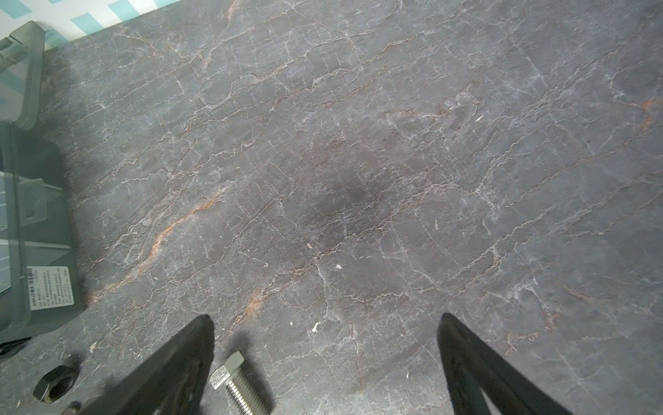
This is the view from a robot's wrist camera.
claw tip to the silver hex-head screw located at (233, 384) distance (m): 0.125
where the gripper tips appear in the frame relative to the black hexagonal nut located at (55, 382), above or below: above
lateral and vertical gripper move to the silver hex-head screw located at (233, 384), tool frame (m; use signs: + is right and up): [-0.065, -0.101]
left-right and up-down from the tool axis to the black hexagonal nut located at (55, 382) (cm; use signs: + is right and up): [-21.4, -11.9]
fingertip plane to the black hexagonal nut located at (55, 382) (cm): 4.4
